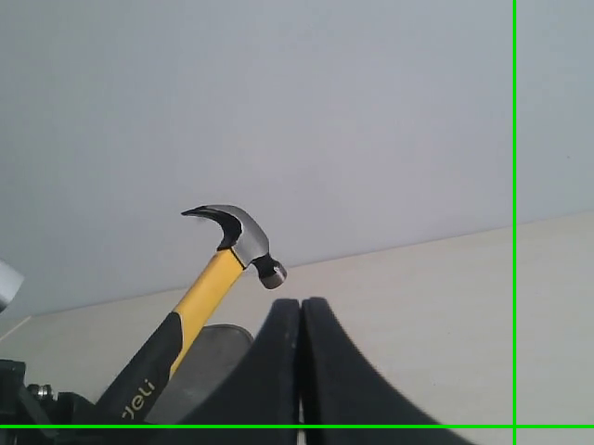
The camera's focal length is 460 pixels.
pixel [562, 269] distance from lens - 20.3 inches
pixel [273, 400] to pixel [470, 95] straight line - 22.9 inches
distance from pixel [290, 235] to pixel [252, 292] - 4.3 inches
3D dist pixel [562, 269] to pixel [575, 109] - 7.8 inches
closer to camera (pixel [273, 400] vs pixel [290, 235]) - pixel [273, 400]
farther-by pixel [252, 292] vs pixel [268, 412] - 26.0 inches
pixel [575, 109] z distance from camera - 22.1 inches
